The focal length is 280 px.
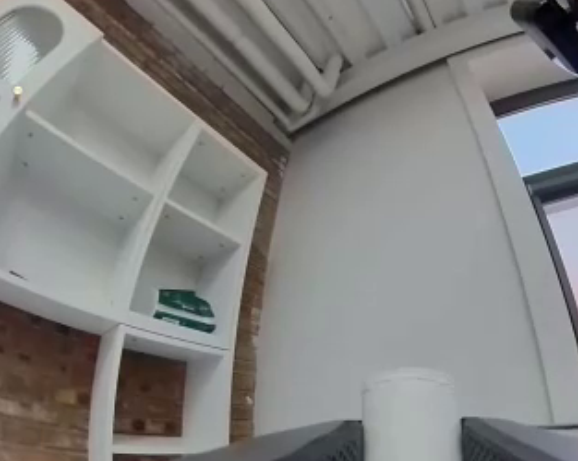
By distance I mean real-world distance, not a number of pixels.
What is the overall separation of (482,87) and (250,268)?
163.6 cm

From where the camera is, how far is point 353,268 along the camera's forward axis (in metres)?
1.040

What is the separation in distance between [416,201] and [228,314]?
2.481 feet

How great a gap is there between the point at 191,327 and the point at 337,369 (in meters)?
0.479

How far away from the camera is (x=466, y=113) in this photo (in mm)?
1046

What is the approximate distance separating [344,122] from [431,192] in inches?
36.21

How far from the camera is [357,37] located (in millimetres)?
1618

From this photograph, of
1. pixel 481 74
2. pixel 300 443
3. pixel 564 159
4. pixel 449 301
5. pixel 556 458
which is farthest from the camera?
pixel 481 74

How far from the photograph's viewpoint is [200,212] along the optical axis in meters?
1.205

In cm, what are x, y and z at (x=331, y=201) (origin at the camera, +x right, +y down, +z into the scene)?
(19.5, -13.8, 135.0)

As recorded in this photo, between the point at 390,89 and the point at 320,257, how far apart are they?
1142 millimetres

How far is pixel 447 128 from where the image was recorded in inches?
42.30

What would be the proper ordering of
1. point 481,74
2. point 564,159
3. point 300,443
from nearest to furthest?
point 300,443 → point 564,159 → point 481,74

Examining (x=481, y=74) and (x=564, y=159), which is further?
(x=481, y=74)

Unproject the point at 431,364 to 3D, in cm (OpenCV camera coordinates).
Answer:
(37.4, 37.7, 64.7)

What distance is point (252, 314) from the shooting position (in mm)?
1282

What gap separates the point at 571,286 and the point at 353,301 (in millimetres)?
832

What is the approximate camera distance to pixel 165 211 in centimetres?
85.4

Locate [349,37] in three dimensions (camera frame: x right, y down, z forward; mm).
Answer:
(279, -1218, 1622)

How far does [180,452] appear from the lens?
57.0 cm

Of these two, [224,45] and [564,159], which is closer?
[564,159]

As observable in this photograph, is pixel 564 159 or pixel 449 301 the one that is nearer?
pixel 449 301

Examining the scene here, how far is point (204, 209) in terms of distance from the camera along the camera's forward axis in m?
1.220
